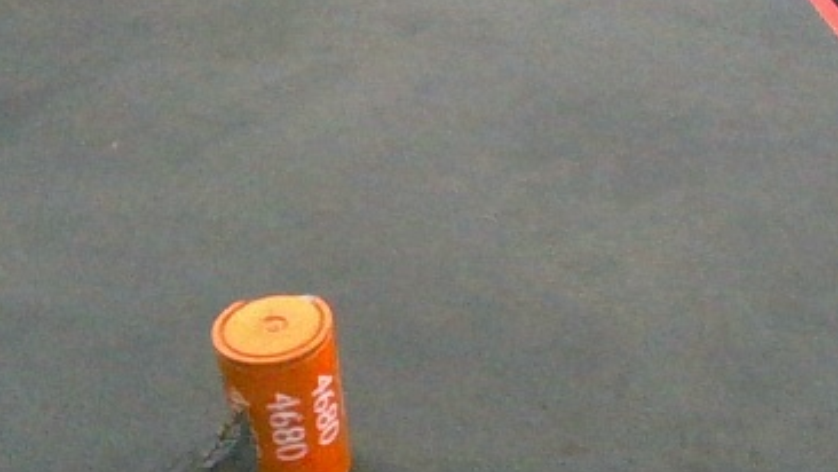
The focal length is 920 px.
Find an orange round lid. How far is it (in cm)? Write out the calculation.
Location: (269, 331)
Endpoints: (214, 329), (326, 329)
Span in pixels = 326 - 214 = 112 px
Physical span ≈ 4.2 cm
Depth = focal length × physical span / span in pixels = 920 × 4.2 / 112 = 34.5 cm
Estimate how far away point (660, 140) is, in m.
0.711
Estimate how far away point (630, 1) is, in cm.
102.9
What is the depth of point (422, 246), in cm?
56.0
